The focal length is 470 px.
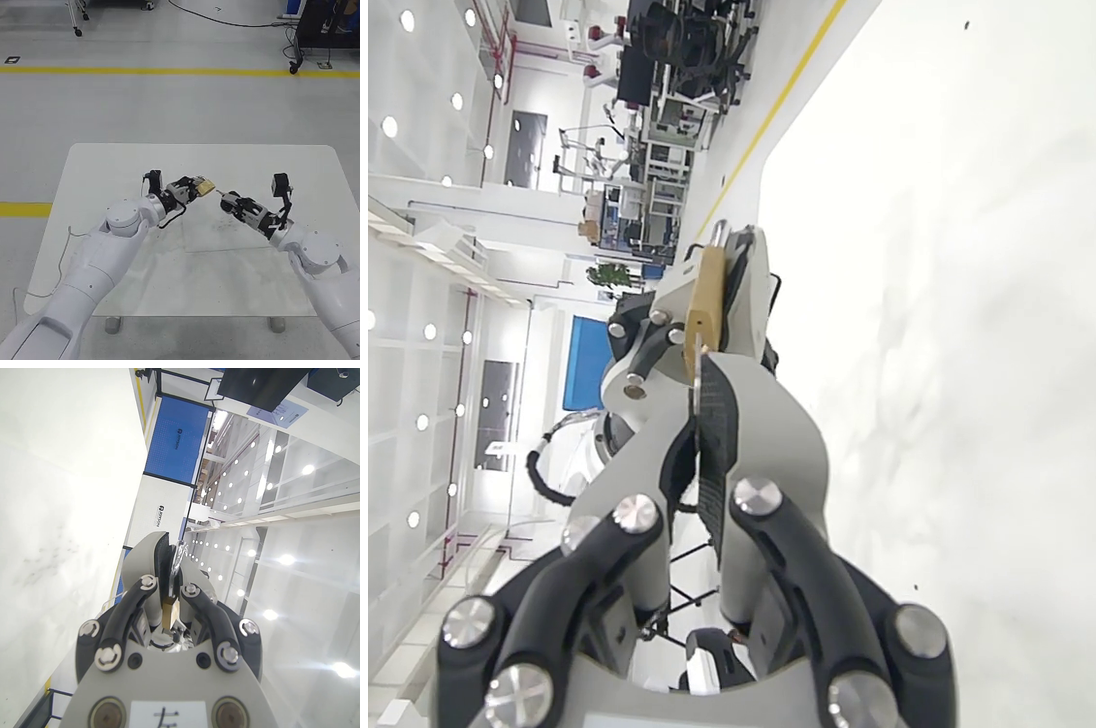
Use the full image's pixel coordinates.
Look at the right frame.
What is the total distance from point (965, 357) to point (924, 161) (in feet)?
0.487

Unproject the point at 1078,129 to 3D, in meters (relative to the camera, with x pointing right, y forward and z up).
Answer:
(0.160, 0.224, 0.108)

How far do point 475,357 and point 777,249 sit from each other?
7.127 metres

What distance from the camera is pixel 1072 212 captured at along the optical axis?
0.735 ft

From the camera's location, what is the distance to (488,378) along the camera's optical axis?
6.594 meters

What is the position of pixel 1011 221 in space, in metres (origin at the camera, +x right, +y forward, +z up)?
(0.148, 0.259, 0.075)

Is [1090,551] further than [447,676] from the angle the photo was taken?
Yes

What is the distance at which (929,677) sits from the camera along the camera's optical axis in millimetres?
78

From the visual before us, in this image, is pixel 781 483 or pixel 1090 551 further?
pixel 1090 551

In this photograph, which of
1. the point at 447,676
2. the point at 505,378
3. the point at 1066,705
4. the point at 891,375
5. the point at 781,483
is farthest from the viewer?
the point at 505,378

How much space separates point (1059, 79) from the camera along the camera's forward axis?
0.236 m

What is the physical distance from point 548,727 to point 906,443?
302 millimetres

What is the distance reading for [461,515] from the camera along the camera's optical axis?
21.012 ft

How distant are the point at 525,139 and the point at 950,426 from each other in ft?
25.352

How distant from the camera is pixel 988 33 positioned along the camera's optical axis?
287 mm

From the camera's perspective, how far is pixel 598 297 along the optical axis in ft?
22.440

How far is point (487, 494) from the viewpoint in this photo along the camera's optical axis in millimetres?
6483
